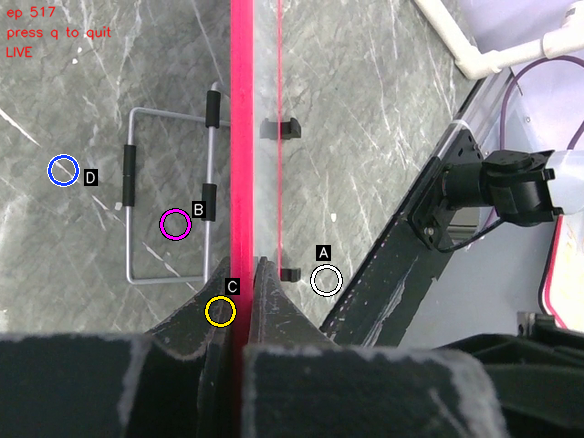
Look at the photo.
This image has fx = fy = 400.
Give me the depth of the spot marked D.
I'd estimate 30.0 cm.
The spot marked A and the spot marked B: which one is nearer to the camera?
the spot marked B
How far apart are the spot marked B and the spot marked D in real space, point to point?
I get 10.3 cm.
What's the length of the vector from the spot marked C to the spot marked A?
It comes to 37.8 cm.
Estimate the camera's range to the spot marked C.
The depth is 9.3 cm.
